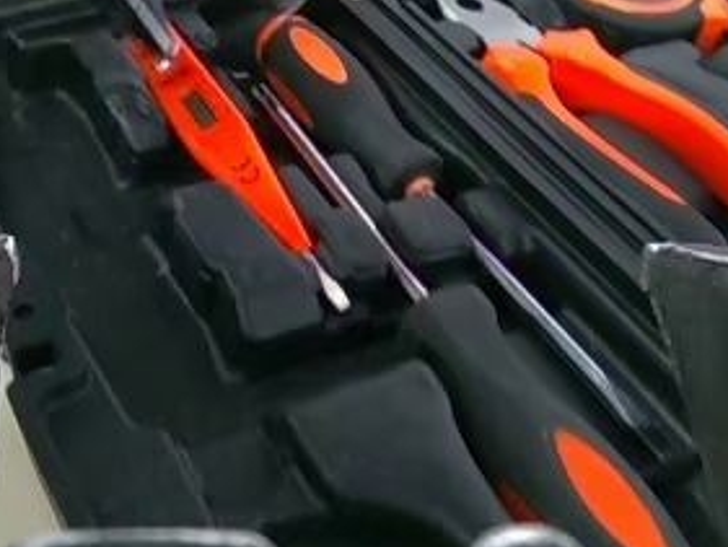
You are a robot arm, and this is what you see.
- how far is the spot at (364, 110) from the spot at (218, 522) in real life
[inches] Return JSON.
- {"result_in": 5.3}
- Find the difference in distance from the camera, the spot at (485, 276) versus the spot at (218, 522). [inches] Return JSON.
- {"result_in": 2.5}
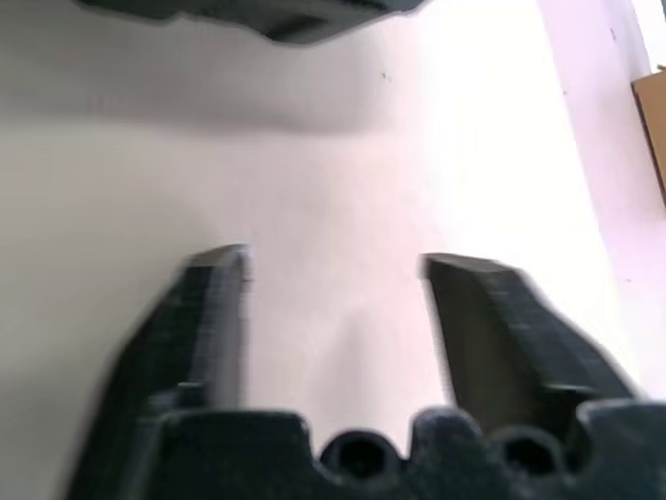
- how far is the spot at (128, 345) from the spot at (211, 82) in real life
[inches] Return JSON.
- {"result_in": 2.4}
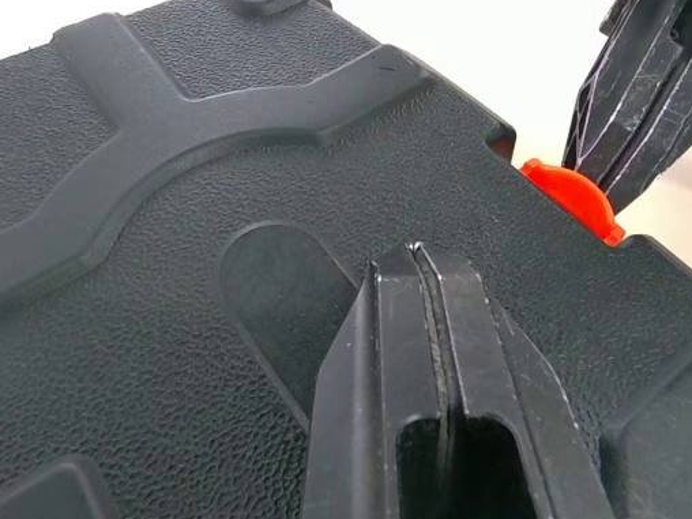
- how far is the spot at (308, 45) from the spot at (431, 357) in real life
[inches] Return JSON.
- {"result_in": 4.3}
